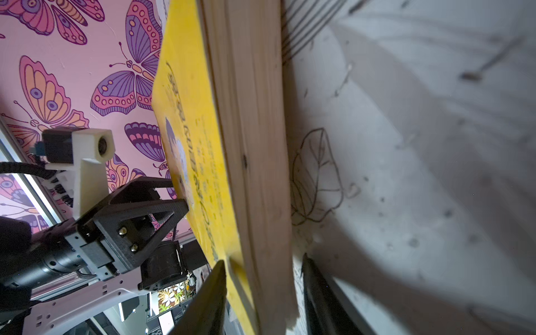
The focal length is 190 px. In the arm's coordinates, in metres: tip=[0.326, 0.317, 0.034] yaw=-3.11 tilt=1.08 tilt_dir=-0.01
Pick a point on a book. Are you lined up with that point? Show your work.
Book: at (218, 85)
Going straight down, the gripper lands at: (261, 270)
Offset right in the image ≈ -0.009 m
Offset up in the image ≈ 0.080 m
Image right, in the arm's axes = (cos(yaw), sin(yaw)) = (cos(-3.11), sin(-3.11)) = (-1.000, -0.032)
Image up, in the arm's axes = (-sin(yaw), cos(yaw)) = (0.032, -1.000)
Move = offset right × image right + offset up × image up = -0.009 × (-1.000, -0.032) + 0.080 × (0.032, -1.000) = (0.012, -0.080) m
Goal = tip + move = (0.326, 0.317) + (0.012, -0.080) = (0.338, 0.237) m
Distance to move = √(0.012² + (-0.080)²) = 0.081 m
Lined up (within 0.02 m)? 0.081 ≥ 0.02, so no
